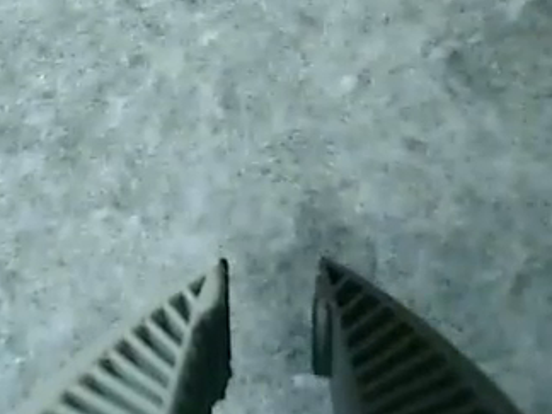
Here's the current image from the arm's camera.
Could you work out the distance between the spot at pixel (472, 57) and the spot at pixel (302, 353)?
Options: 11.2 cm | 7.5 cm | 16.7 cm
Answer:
7.5 cm
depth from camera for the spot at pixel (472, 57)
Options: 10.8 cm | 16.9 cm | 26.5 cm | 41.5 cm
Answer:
16.9 cm
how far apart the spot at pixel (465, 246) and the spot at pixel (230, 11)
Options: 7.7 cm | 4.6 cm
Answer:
7.7 cm
